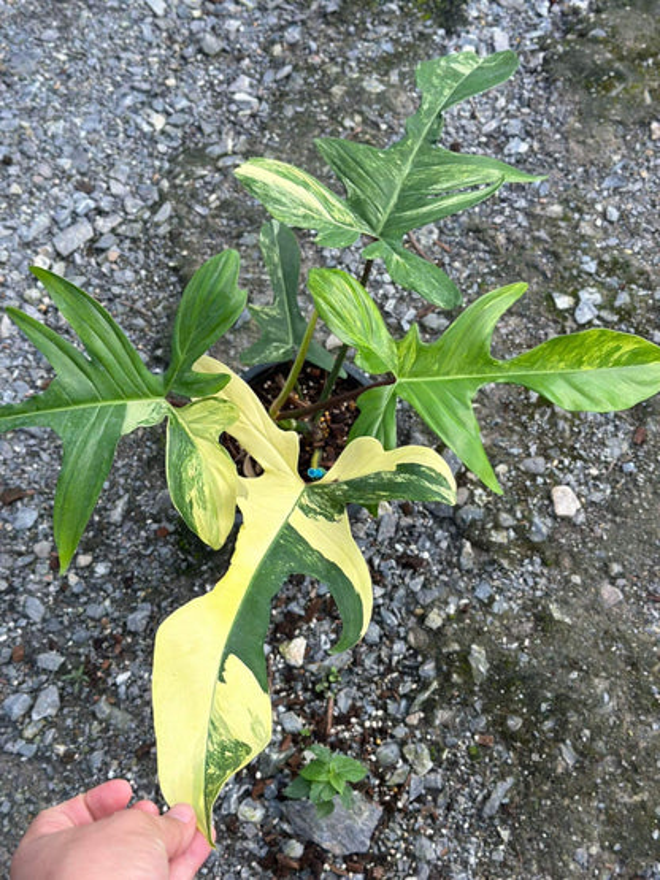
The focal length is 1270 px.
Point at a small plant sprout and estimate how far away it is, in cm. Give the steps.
Location: (327, 780)
Edges: (287, 796), (362, 765)
Span in the image = √((362 − 287)² + (796 − 765)²) = 81 px
Real span ≈ 5.0 cm
Depth = focal length × real span ÷ span in the image = 1270 × 5.0 ÷ 81 = 78.4 cm
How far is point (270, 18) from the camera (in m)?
1.138
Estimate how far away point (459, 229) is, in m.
1.034
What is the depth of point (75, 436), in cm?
64.9
